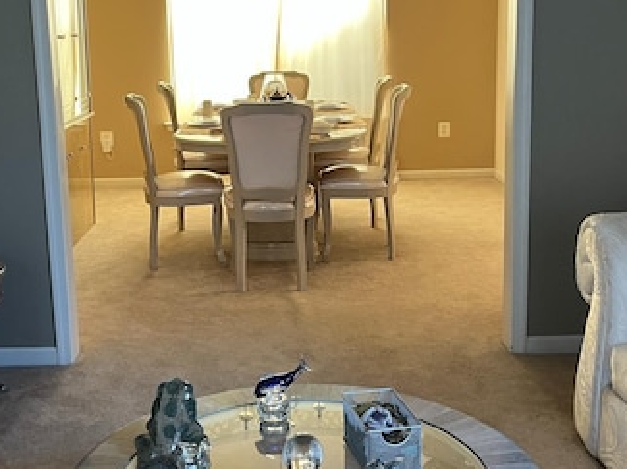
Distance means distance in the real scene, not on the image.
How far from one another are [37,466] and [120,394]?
55cm

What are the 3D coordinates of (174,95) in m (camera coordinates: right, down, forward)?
(-0.99, -0.99, 6.59)

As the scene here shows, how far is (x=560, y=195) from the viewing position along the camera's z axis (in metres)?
3.53

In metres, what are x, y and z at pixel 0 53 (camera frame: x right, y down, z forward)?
(-1.13, -0.66, 3.31)

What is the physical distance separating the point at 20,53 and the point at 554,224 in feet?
6.77

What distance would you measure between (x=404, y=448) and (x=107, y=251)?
3721mm

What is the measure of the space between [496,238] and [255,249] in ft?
4.64

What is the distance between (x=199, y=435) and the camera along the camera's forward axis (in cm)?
177

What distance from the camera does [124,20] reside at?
22.9 feet

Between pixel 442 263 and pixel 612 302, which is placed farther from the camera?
pixel 442 263

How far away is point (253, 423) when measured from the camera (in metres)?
2.09

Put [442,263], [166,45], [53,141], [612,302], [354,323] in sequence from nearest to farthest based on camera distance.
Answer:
1. [612,302]
2. [53,141]
3. [354,323]
4. [442,263]
5. [166,45]

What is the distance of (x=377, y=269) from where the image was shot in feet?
15.9

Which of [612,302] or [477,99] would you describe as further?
[477,99]

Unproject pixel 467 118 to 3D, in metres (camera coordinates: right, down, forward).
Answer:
(1.17, -0.88, 7.20)

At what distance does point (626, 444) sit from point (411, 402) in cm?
69

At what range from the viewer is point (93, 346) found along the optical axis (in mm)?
3754

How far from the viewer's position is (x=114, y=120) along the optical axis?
7142 millimetres

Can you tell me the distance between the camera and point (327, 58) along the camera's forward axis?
727cm

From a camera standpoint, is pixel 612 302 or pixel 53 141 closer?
pixel 612 302

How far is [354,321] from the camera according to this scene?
13.2ft

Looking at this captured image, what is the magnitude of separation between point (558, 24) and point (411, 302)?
4.77ft

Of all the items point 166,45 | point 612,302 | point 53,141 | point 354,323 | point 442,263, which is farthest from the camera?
point 166,45
